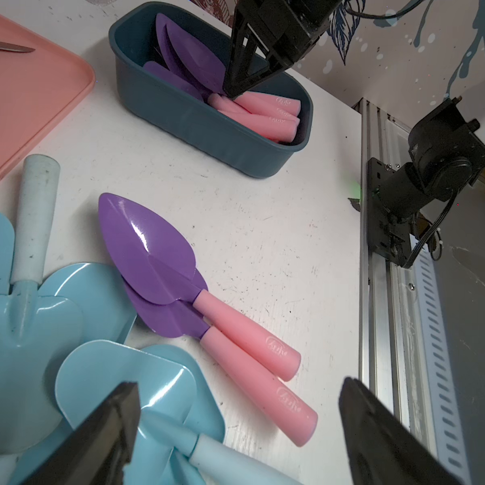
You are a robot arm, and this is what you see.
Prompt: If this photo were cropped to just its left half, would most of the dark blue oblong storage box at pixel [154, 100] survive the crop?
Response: yes

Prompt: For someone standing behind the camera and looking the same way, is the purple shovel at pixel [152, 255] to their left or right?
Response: left

